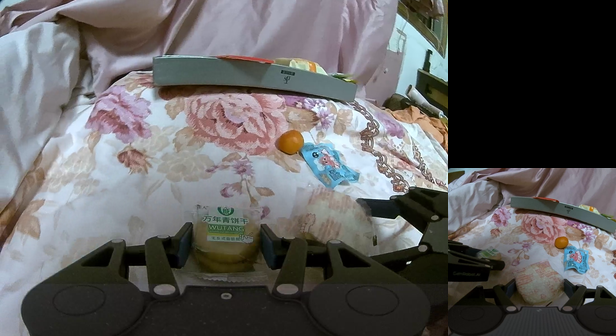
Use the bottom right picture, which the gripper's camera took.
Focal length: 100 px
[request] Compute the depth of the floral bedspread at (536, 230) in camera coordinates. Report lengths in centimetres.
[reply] around 28.9 cm
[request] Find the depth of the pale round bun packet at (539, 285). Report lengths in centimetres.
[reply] around 12.0 cm
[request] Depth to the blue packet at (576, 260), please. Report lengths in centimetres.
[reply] around 19.5 cm
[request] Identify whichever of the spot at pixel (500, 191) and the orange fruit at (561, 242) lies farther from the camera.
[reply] the spot at pixel (500, 191)
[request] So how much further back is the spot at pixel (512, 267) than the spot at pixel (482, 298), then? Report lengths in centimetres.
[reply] around 12.4 cm
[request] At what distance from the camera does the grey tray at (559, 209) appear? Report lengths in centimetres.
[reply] around 24.3 cm
